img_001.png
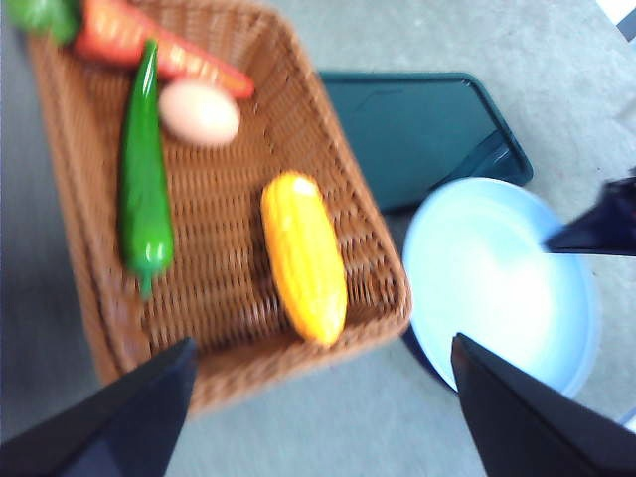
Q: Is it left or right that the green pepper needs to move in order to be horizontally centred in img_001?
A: Right
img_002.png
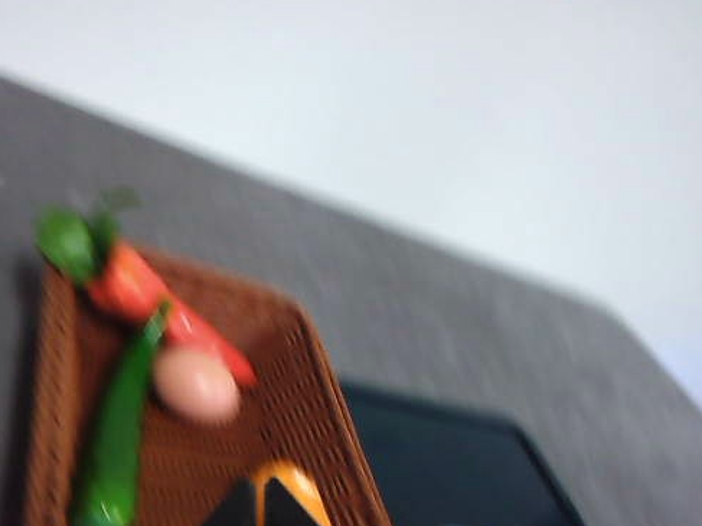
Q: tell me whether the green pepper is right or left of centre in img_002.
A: Left
